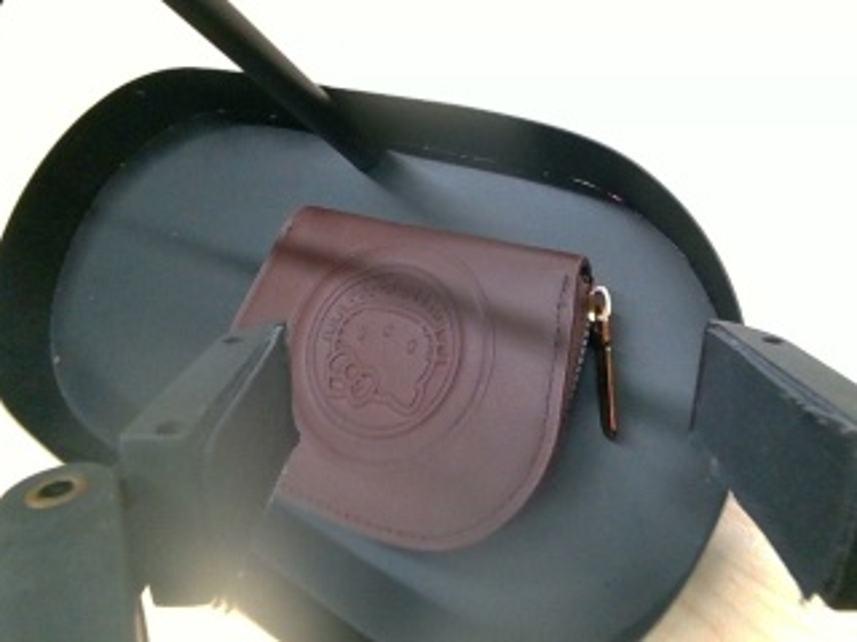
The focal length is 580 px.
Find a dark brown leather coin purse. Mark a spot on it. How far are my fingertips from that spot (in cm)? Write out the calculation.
Where the fingertips would meet: at (487, 354), depth ≈ 11.2 cm
Dark brown leather coin purse: at (443, 322), depth ≈ 15.3 cm
Ahead = object depth − fingertip depth = 15.3 − 11.2 = 4.1 cm
Right of the fingertips ≈ -0.8 cm
Down from the fingertips ≈ -0.6 cm
Distance = √(ahead² + right² + down²) = √(4.1² + (-0.8)² + (-0.6)²) = 4.2 cm
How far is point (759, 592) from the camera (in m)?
0.133
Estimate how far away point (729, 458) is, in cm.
9.2
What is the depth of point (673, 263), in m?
0.158
